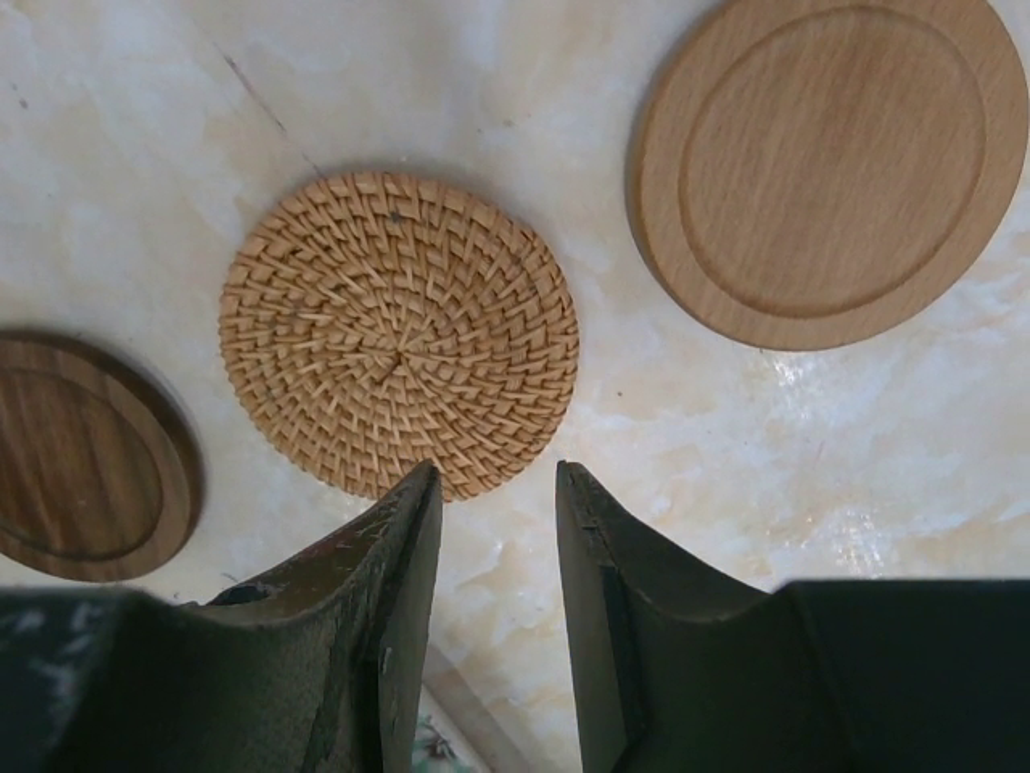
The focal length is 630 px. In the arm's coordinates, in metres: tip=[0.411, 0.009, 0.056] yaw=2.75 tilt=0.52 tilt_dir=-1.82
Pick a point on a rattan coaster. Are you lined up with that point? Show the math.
Rattan coaster: pixel (398, 329)
Going straight down, the gripper lands at: (510, 420)
Gap right in the image ≈ -0.031 m
Gap up in the image ≈ 0.026 m
Image right, in the arm's axes = (cos(yaw), sin(yaw)) = (cos(2.75), sin(2.75)) = (-0.924, 0.382)
Image up, in the arm's axes = (-sin(yaw), cos(yaw)) = (-0.382, -0.924)
Move = gap right × image right + gap up × image up = -0.031 × (-0.924, 0.382) + 0.026 × (-0.382, -0.924) = (0.019, -0.036) m
Target = tip + move = (0.411, 0.009) + (0.019, -0.036) = (0.430, -0.027) m
Distance to move = √(0.019² + (-0.036)²) = 0.041 m
Lined up (within 0.02 m)? 0.041 ≥ 0.02, so no
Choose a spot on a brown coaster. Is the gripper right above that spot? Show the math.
Brown coaster: pixel (828, 153)
Going straight down, the gripper lands at: (510, 420)
Gap right in the image ≈ 0.075 m
Gap up in the image ≈ 0.072 m
Image right, in the arm's axes = (cos(yaw), sin(yaw)) = (cos(2.75), sin(2.75)) = (-0.924, 0.382)
Image up, in the arm's axes = (-sin(yaw), cos(yaw)) = (-0.382, -0.924)
Move = gap right × image right + gap up × image up = 0.075 × (-0.924, 0.382) + 0.072 × (-0.382, -0.924) = (-0.097, -0.038) m
Target = tip + move = (0.411, 0.009) + (-0.097, -0.038) = (0.314, -0.029) m
Distance to move = √((-0.097)² + (-0.038)²) = 0.104 m
Lined up (within 0.02 m)? 0.104 ≥ 0.02, so no
